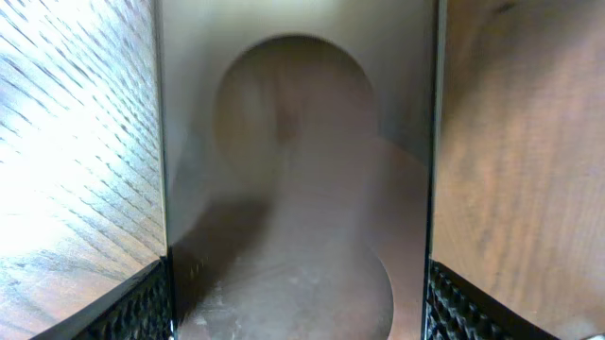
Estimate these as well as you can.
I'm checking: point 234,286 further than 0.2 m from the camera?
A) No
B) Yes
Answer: A
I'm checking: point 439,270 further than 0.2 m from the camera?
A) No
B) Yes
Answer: A
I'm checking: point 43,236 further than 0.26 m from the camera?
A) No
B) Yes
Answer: A
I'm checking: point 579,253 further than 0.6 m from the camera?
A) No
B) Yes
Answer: A
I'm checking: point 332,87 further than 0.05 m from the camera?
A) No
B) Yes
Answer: B
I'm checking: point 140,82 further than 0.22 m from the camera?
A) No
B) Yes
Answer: A
